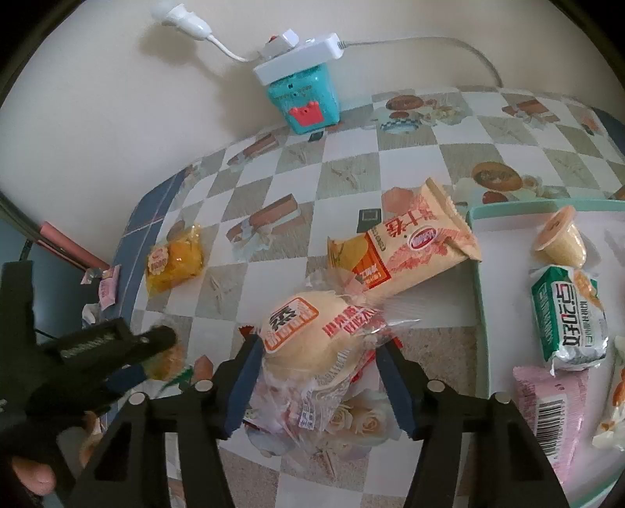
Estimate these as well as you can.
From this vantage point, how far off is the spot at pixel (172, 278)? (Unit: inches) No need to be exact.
About 10 inches
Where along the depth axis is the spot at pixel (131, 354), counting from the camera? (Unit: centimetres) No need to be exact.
About 12 centimetres
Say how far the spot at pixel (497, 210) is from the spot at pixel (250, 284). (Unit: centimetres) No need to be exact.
About 22 centimetres
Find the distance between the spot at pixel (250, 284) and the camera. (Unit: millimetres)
About 224 millimetres
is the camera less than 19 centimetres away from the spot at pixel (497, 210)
Yes
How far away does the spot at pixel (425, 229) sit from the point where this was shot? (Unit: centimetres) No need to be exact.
About 13 centimetres
